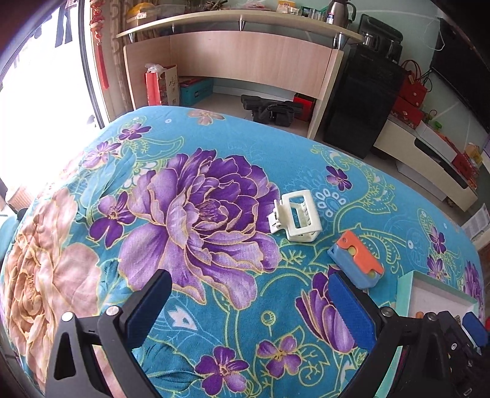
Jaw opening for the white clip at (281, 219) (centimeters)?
about 5.4 centimeters
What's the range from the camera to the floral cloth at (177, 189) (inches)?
about 8.8 inches
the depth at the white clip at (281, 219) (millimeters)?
about 183 millimeters
